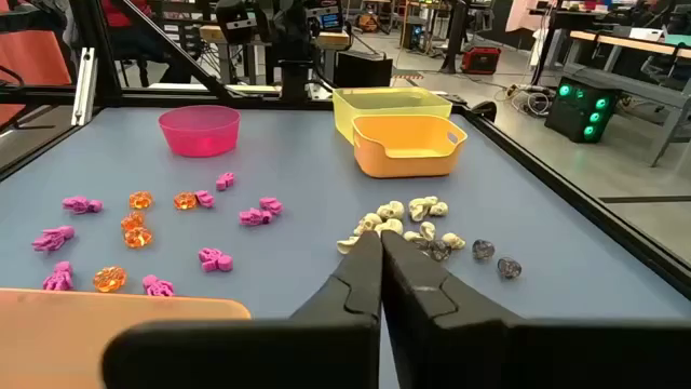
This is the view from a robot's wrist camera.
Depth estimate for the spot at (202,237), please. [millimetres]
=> Around 354 mm.
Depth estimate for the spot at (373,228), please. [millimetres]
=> Around 368 mm.
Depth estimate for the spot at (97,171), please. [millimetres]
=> Around 454 mm.
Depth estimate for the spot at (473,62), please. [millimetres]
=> Around 4352 mm.
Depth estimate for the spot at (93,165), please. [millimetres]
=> Around 467 mm.
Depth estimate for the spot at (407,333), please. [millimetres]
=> Around 77 mm.
